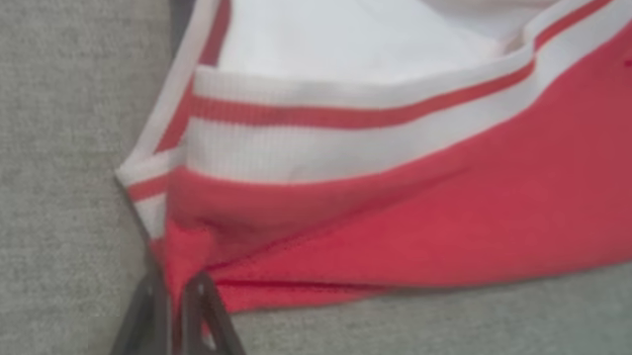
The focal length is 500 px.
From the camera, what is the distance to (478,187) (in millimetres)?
147

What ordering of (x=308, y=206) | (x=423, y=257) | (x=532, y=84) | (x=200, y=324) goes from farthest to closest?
(x=532, y=84) > (x=423, y=257) > (x=308, y=206) > (x=200, y=324)

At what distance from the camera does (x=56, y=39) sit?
0.11 m

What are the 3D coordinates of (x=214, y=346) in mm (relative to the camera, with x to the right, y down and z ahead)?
(-17, 29, 81)

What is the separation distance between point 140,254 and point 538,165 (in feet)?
0.40

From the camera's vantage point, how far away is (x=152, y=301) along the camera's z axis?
0.09m

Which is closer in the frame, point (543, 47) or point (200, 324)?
point (200, 324)

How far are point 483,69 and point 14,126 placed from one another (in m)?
0.11

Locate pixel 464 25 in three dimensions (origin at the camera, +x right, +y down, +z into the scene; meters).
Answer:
(0.039, -0.041, 0.158)

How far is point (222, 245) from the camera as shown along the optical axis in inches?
3.91

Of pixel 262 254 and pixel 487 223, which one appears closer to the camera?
pixel 262 254

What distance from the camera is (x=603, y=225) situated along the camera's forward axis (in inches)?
6.66

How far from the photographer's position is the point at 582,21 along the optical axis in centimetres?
17.7

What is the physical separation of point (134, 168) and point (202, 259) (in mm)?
23

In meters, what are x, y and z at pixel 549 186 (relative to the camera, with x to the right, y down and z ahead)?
(0.065, 0.004, 0.163)

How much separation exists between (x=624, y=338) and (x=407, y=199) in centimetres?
8.3

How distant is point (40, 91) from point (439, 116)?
0.289 ft

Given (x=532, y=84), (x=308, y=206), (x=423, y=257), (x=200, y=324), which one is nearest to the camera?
(x=200, y=324)

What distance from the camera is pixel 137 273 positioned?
9.2 centimetres

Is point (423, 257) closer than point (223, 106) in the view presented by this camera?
No

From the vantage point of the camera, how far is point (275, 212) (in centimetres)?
10.0

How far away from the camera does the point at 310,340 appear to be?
10.8 centimetres

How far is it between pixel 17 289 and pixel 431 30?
0.385 feet
